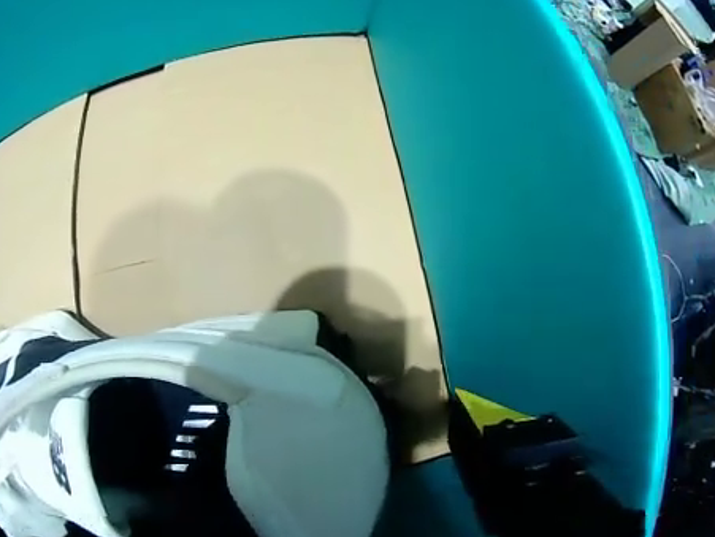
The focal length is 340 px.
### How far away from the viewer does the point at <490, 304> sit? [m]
Close to 0.122 metres.

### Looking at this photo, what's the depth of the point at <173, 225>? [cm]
Approximately 16.5 centimetres.

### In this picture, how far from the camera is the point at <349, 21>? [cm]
It's roughly 18.3 centimetres from the lens.

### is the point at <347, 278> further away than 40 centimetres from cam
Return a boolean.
False

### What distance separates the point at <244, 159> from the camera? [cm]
Looks like 17.6 centimetres.

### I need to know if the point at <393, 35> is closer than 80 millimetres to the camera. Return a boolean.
False

